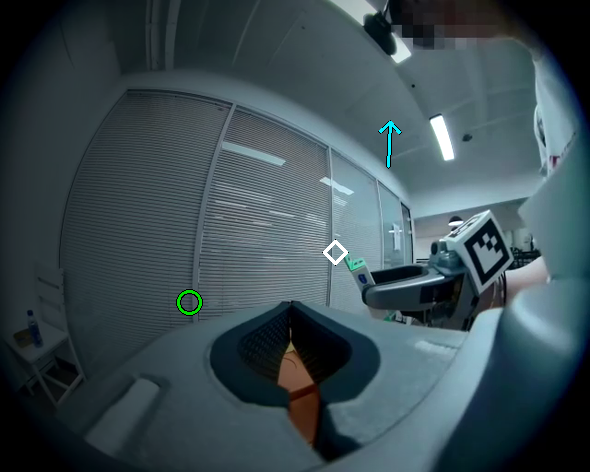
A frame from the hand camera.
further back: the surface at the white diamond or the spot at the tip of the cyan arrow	the spot at the tip of the cyan arrow
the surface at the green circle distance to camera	69cm
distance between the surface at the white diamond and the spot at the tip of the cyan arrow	287cm
